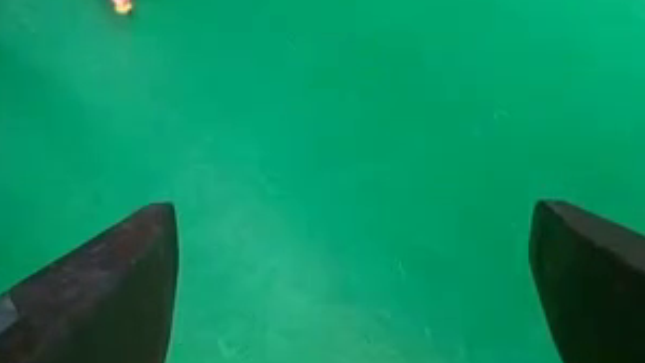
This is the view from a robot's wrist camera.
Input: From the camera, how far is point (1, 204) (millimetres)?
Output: 463 millimeters
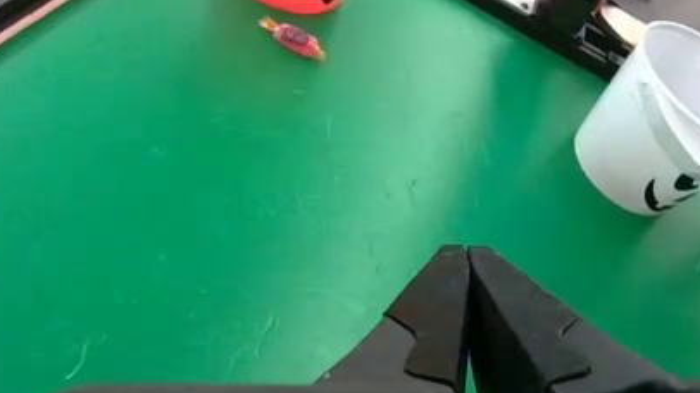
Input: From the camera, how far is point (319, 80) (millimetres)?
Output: 446 millimeters
